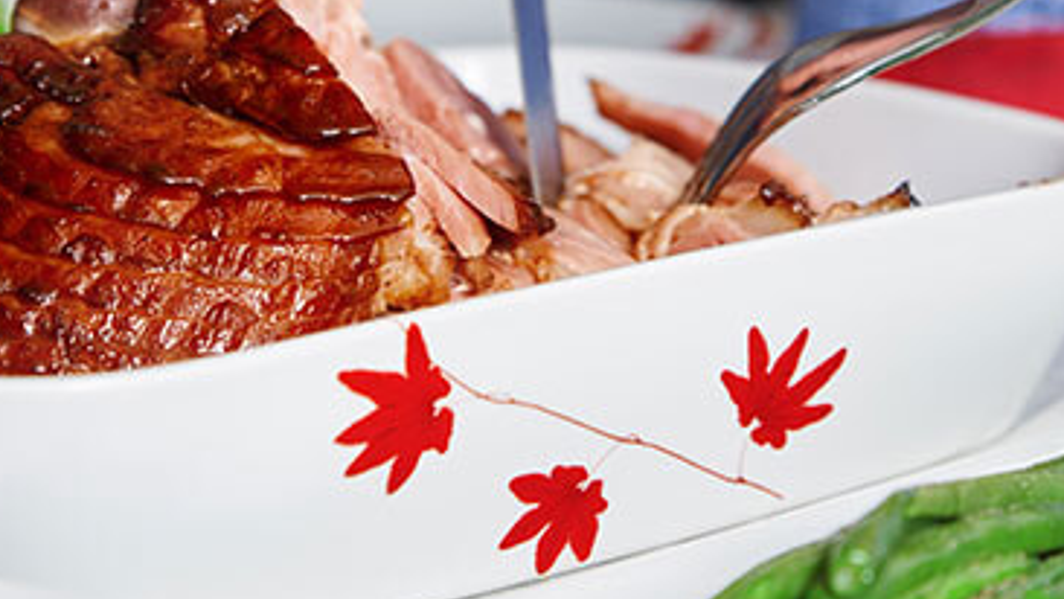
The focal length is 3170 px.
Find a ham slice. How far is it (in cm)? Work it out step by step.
Location: (699, 141)
Edge pixels: (588, 85), (829, 196)
Size in pixels = √((829 - 588)² + (196 - 85)²) = 265 px
True size ≈ 7.4 cm
Distance from the camera = focal length · true size / size in pixels = 3170 · 7.4 / 265 = 88.5 cm
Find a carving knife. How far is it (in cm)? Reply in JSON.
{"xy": [530, 21], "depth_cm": 89.4}
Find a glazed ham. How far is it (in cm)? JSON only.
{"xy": [202, 173], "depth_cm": 70.9}
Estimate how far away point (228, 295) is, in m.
0.694
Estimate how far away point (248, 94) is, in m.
0.739
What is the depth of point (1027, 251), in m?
0.766
